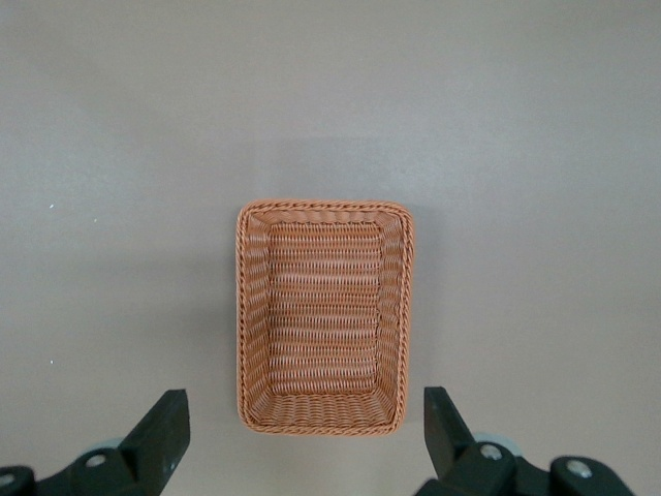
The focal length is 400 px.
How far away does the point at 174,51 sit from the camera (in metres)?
0.581

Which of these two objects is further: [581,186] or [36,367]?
[36,367]

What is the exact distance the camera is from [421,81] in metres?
0.579

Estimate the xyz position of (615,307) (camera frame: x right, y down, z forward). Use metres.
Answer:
(0.435, 0.089, 0.610)

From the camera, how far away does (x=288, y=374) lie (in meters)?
0.638

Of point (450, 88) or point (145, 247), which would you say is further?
point (145, 247)

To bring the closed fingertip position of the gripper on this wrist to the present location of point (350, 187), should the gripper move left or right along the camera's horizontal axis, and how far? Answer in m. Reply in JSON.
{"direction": "right", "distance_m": 0.037}

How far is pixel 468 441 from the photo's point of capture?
0.114 m

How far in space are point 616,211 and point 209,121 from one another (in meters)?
0.623

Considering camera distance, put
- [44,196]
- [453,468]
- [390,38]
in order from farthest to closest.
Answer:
[44,196] > [390,38] > [453,468]

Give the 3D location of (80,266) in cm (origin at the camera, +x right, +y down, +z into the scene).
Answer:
(-39.8, 2.6, 62.4)

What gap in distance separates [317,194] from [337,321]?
0.199m

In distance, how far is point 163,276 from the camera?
62.2cm

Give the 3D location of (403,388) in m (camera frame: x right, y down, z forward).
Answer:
(0.102, 0.202, 0.582)

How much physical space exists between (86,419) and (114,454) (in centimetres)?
67.8

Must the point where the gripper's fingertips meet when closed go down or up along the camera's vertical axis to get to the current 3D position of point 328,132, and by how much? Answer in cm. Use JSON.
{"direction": "up", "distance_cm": 23.3}

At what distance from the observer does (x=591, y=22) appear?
1.850ft

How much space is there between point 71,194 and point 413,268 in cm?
53.7

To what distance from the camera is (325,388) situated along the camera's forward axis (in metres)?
0.640

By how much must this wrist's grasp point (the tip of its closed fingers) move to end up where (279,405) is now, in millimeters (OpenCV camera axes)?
(-74, 186, 463)

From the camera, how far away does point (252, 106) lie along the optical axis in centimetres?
58.9

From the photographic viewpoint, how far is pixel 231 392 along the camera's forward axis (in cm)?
64.0

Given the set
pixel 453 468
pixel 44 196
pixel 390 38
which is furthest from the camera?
pixel 44 196

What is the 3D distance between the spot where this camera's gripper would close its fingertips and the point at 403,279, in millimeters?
410

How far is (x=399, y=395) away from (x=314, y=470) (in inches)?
8.11

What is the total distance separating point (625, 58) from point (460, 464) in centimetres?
68.9
